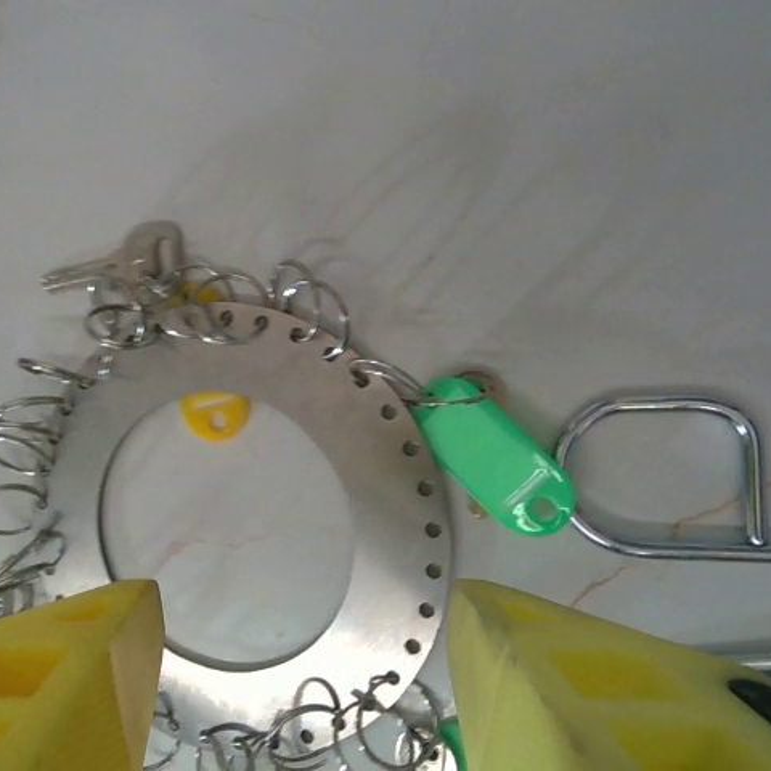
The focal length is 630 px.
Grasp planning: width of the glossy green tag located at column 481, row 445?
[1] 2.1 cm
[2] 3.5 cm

[1] 2.1 cm

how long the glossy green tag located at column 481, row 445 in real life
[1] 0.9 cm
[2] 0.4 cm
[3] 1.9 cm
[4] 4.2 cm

[4] 4.2 cm

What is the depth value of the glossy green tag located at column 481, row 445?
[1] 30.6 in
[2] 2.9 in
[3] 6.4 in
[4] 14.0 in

[3] 6.4 in

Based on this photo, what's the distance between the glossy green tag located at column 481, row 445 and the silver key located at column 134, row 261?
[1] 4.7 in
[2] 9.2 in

[1] 4.7 in

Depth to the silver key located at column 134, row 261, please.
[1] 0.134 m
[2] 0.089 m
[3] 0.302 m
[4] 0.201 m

[4] 0.201 m

